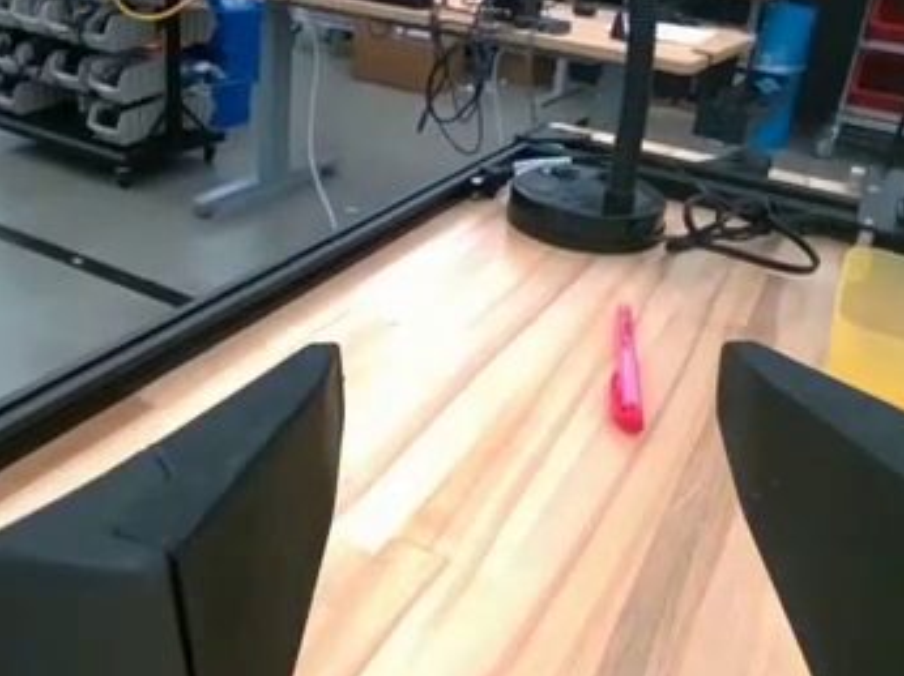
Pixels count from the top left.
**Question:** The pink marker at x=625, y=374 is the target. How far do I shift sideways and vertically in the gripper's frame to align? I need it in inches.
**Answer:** 3.0 to the right; 6.6 down

